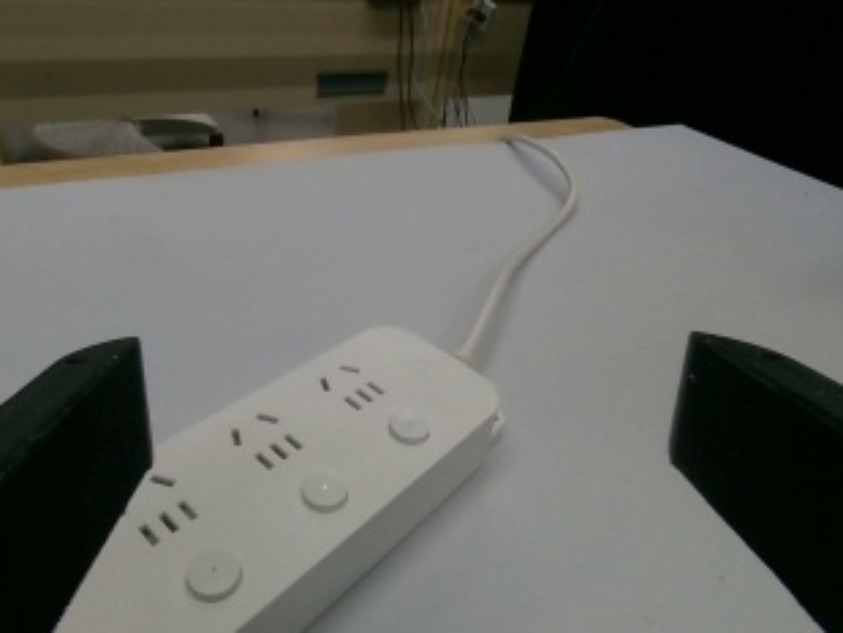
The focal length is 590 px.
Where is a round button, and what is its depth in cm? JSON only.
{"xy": [216, 569], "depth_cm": 15.9}
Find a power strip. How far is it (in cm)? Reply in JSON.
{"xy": [292, 487], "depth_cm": 18.6}
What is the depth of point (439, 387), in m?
0.230
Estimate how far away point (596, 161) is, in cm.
55.7
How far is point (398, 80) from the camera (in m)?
1.577
